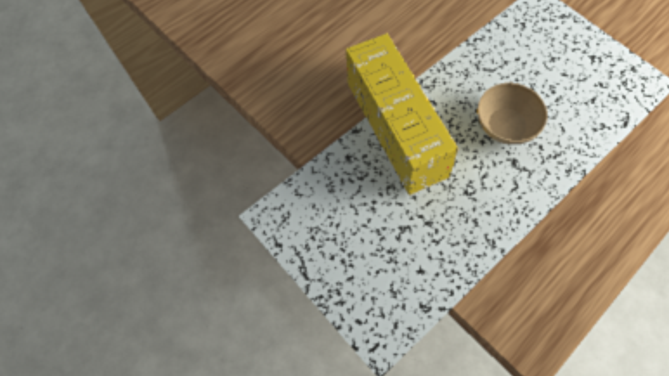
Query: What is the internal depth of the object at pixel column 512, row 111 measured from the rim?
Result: 1.2 inches.
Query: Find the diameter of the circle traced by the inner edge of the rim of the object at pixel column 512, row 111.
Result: 3.3 inches.
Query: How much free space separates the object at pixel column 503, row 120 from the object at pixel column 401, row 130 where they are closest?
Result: 2.4 inches.
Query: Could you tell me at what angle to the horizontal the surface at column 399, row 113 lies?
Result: 0 deg.
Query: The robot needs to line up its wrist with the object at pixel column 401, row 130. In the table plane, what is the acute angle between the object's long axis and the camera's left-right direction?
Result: 67 deg.
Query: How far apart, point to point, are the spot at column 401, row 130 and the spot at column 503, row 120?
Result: 6.6 inches.
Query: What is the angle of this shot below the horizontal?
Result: 65 deg.
